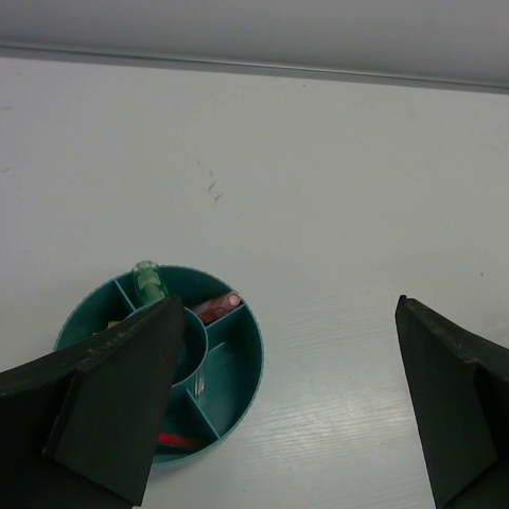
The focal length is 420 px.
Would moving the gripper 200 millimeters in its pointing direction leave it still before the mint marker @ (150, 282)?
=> No
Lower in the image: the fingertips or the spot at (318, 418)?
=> In the image, the spot at (318, 418) appears lower than the fingertips.
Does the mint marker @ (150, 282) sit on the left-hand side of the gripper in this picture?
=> Yes
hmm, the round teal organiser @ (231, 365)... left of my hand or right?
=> Left, that's it.
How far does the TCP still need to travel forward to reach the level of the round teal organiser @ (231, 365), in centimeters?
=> Approximately 8.3 centimeters.
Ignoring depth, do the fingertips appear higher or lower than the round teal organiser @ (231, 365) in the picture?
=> In the picture, the fingertips appear higher than the round teal organiser @ (231, 365).
